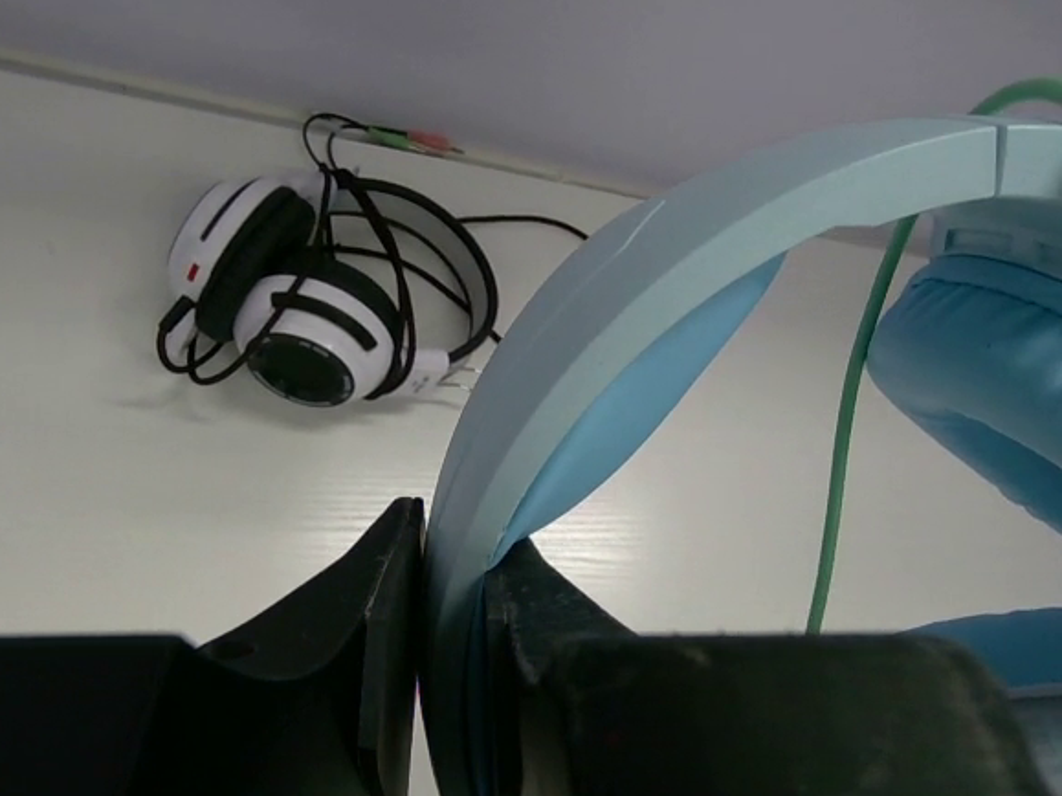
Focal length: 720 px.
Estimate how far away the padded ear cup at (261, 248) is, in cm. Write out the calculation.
Real size: about 9.6 cm
Opposite edges: (198, 329), (302, 198)
Size in pixels = sqrt((302 - 198)^2 + (329 - 198)^2) = 167 px
Depth = focal length * real size / size in pixels = 720 * 9.6 / 167 = 41.4 cm
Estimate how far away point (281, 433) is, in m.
0.46
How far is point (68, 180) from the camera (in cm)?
46.8
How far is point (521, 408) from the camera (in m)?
0.10
